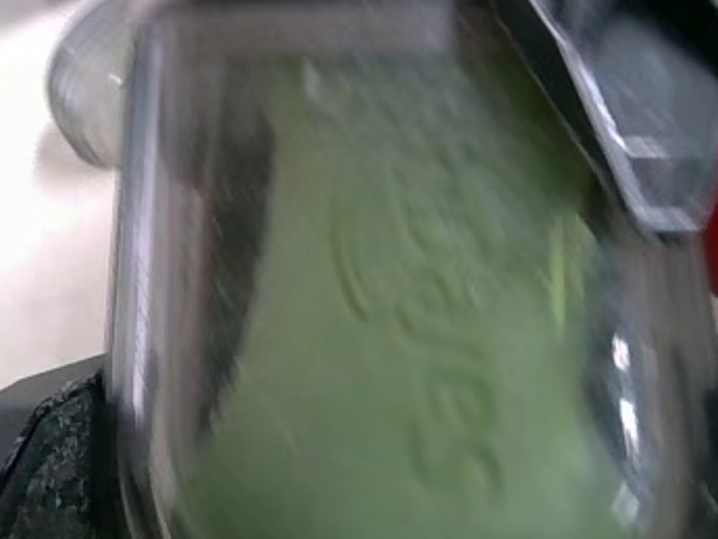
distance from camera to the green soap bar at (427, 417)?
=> 0.08 m
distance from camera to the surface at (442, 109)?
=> 0.08 m
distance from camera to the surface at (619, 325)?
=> 0.08 m
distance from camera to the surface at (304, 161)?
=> 0.08 m
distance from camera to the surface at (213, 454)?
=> 0.08 m
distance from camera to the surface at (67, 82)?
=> 0.27 m
